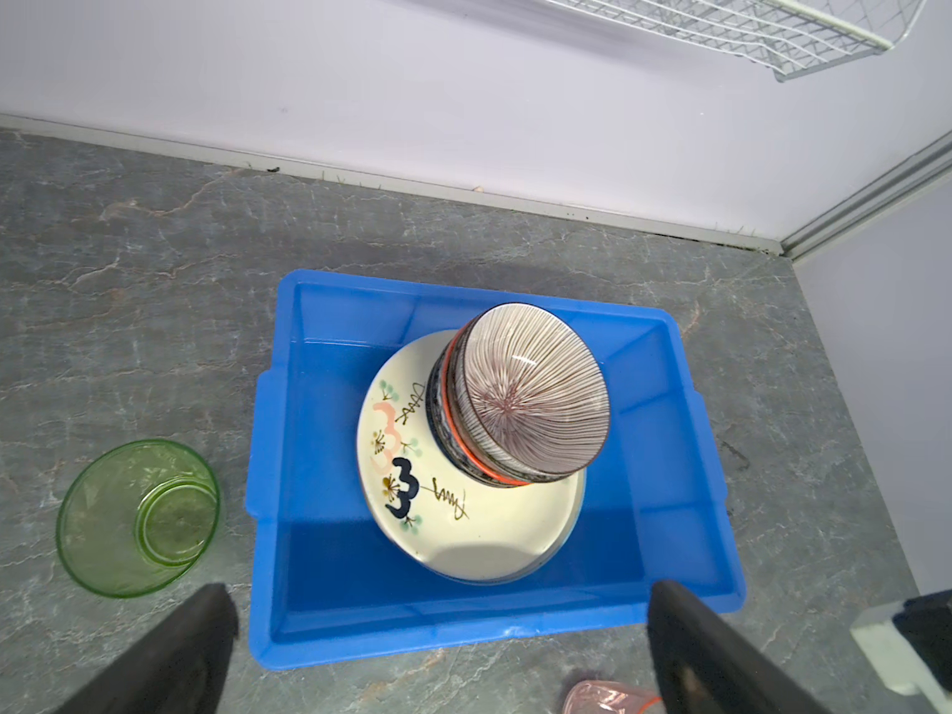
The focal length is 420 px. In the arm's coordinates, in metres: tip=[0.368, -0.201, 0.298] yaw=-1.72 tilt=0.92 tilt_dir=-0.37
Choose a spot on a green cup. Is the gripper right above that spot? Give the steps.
Green cup: at (134, 520)
Going straight down, the gripper lands at: (331, 586)
Error right in the image: about -0.149 m
Error up in the image: about 0.042 m
Image right, in the arm's axes = (cos(yaw), sin(yaw)) = (cos(-1.72), sin(-1.72)) = (-0.149, -0.989)
Image up, in the arm's axes = (-sin(yaw), cos(yaw)) = (0.989, -0.149)
Move = error right * image right + error up * image up = -0.149 * (-0.149, -0.989) + 0.042 * (0.989, -0.149) = (0.064, 0.141) m
Goal = tip + move = (0.368, -0.201) + (0.064, 0.141) = (0.432, -0.060) m
Distance to move = sqrt(0.064^2 + 0.141^2) = 0.155 m
Lined up (within 0.02 m)? 0.155 >= 0.02, so no
